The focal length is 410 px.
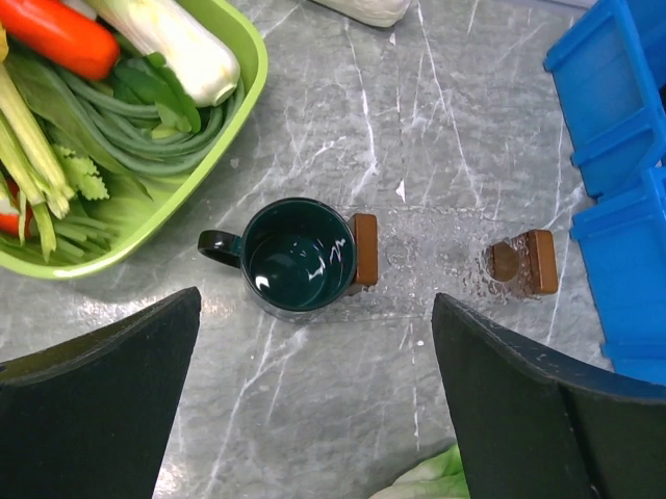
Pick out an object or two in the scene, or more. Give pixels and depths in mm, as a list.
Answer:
- small brown block [364, 251]: 326 mm
- green tray [251, 57]: 361 mm
- counter [416, 136]: 463 mm
- dark green mug [297, 255]: 385 mm

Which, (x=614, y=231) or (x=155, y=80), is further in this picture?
(x=614, y=231)

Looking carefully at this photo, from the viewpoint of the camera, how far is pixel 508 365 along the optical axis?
0.277 feet

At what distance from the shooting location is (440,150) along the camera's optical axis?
466 millimetres

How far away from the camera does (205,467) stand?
339mm

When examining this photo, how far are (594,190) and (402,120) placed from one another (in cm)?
25.2

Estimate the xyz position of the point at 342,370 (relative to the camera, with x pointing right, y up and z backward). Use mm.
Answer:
(11, -112, -383)

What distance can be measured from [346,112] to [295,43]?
99 mm

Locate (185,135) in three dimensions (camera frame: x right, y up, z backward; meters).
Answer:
(-0.137, 0.110, -0.381)

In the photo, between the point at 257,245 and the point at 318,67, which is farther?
the point at 318,67

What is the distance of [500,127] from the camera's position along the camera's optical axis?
0.494 meters

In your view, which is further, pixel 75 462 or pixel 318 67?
pixel 318 67

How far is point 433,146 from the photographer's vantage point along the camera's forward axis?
0.465 meters

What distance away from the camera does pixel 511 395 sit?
83 mm

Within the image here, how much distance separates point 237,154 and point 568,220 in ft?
1.284

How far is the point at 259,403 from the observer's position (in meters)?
0.360

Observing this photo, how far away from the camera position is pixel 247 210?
39.8 centimetres

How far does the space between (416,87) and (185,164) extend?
0.286 meters
